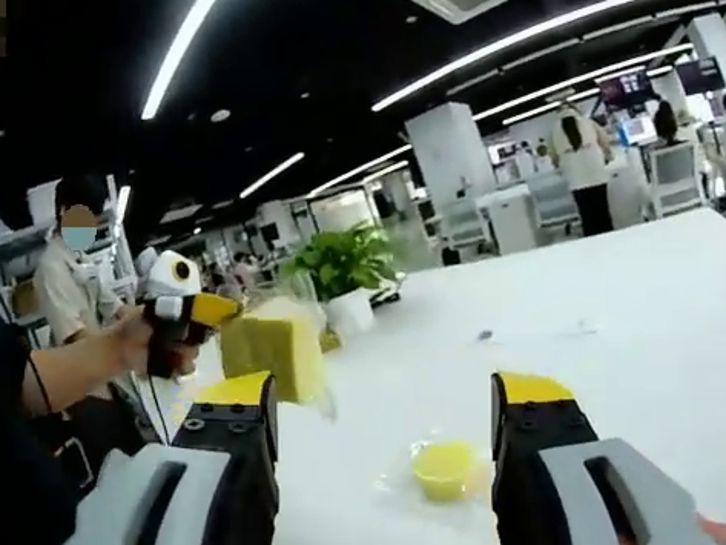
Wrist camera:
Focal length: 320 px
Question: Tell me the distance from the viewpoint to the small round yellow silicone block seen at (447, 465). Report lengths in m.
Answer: I'd estimate 0.313 m.

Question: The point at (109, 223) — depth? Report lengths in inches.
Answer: It's 77.6 in away.

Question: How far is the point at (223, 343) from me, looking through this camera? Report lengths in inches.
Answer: It's about 10.3 in away.

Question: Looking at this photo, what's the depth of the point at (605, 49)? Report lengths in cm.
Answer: Roughly 342.2 cm from the viewpoint.

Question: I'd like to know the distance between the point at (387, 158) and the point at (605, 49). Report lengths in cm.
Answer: Roughly 458.5 cm.

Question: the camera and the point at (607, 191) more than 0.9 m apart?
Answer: Yes.

